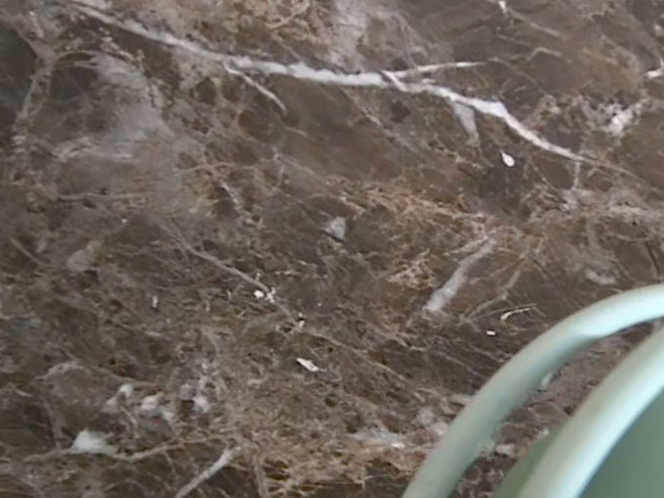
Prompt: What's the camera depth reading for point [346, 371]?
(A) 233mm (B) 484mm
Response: A

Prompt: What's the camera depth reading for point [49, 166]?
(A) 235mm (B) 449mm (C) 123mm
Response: A

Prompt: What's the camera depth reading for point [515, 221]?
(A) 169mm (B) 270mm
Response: B

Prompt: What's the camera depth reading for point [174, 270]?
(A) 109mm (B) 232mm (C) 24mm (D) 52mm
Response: B

